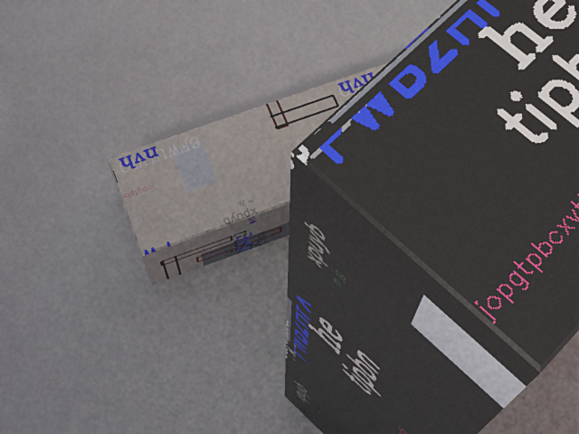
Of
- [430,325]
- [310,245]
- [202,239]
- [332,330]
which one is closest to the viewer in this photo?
[430,325]

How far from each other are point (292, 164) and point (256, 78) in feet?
0.888

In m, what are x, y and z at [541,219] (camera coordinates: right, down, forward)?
(0.049, 0.000, 0.193)

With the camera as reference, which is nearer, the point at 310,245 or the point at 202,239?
the point at 310,245

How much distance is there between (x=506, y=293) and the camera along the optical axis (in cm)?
18.8

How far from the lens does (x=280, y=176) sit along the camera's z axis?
408mm

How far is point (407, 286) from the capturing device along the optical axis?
8.02 inches

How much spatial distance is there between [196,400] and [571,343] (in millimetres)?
159

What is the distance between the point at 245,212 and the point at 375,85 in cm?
20.2

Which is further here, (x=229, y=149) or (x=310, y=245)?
(x=229, y=149)

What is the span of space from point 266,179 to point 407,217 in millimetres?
217

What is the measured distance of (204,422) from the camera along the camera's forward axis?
1.336 ft

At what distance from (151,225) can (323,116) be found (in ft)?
0.280

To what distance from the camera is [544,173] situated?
0.197 metres

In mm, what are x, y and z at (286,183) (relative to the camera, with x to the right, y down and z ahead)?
(-1, -13, 407)

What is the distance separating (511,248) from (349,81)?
0.243 m

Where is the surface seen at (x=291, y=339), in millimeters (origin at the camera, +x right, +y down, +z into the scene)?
(1, 40, 323)

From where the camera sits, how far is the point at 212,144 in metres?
0.414

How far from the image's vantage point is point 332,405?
35.0 cm

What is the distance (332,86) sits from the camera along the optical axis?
0.425 meters

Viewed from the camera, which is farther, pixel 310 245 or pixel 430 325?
pixel 310 245

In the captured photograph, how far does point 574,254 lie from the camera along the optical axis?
0.191m

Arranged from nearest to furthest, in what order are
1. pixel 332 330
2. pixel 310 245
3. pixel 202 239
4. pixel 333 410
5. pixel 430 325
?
pixel 430 325 < pixel 310 245 < pixel 332 330 < pixel 333 410 < pixel 202 239
